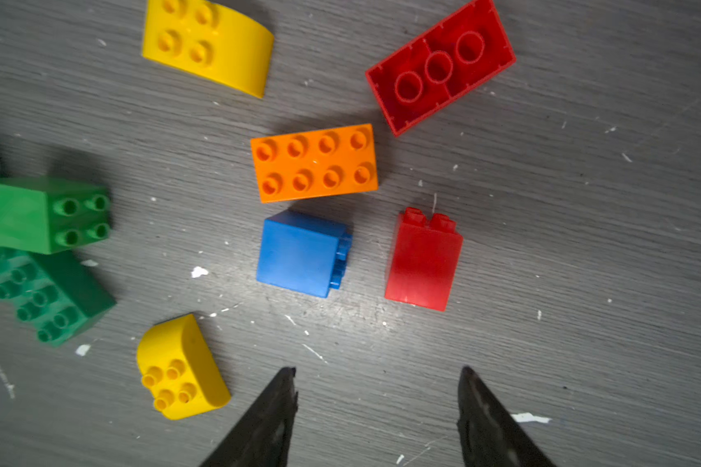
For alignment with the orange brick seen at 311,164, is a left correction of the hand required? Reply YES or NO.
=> YES.
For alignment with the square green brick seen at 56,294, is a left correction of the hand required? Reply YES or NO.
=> YES.
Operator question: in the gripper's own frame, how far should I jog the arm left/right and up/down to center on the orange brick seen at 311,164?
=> 3.7 cm left and 5.0 cm up.
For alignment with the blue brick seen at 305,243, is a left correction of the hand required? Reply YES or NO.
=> YES.
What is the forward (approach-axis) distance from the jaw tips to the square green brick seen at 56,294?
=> Approximately 6.3 cm.
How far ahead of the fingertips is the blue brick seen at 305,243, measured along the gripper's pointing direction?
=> Approximately 5.5 cm.
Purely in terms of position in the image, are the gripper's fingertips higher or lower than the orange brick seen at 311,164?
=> Lower.
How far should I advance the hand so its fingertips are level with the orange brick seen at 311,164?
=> Approximately 7.5 cm.
